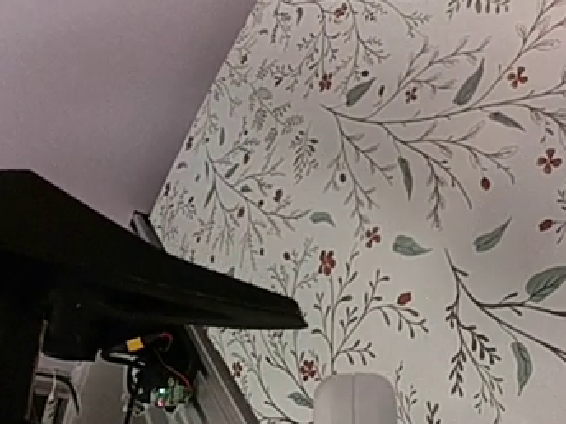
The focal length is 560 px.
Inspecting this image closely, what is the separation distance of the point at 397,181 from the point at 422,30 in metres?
0.120

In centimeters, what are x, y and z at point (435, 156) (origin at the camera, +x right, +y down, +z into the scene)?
(9.5, -3.5, 34.4)

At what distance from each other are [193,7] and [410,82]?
378 mm

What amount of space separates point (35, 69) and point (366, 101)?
0.425 meters

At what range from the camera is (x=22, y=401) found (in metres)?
0.148

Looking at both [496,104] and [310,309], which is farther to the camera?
[310,309]

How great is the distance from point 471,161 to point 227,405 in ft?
0.920

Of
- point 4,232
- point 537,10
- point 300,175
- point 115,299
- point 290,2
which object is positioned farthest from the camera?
point 290,2

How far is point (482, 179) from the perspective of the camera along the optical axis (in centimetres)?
30.9

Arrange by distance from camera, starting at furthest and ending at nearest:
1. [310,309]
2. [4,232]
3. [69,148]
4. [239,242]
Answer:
[69,148] → [239,242] → [310,309] → [4,232]

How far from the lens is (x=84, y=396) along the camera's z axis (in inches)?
29.45

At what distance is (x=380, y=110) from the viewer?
0.401m

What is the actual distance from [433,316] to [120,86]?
513mm

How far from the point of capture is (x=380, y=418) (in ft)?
0.323

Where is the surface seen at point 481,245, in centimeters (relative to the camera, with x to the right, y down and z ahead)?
(10.9, 1.8, 29.7)

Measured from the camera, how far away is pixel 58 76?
63.8 centimetres

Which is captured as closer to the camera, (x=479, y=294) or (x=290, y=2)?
(x=479, y=294)

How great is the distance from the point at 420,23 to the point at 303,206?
16.7 centimetres

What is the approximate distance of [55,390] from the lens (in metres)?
0.782

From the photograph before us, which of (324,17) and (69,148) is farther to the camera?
(69,148)

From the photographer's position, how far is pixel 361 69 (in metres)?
0.436

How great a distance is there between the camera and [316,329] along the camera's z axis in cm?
38.7

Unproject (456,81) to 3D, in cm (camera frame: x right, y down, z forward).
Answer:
(11.1, -8.7, 34.8)
